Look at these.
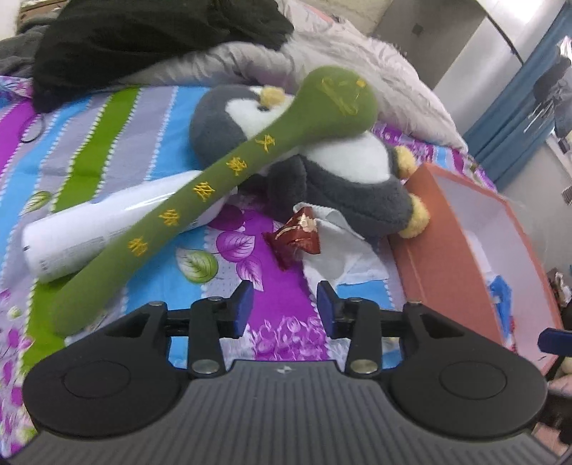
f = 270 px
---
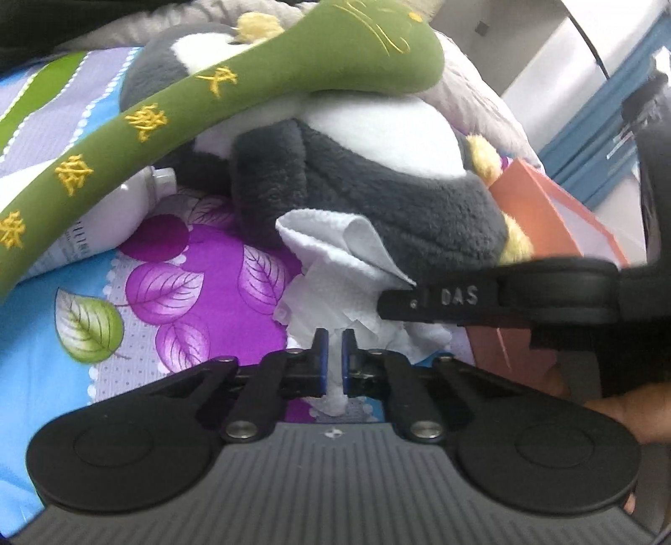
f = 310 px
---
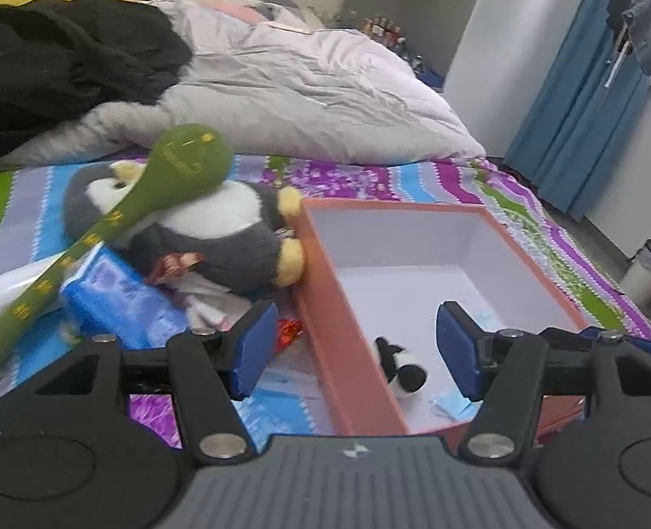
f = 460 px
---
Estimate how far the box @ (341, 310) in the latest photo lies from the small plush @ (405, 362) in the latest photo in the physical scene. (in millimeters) 98 millimetres
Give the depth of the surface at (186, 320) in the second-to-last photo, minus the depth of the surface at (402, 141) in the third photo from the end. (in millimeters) -425 millimetres
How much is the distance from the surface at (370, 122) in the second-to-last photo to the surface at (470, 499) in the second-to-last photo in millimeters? 181 millimetres
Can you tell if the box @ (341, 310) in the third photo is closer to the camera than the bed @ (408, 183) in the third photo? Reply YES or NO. YES
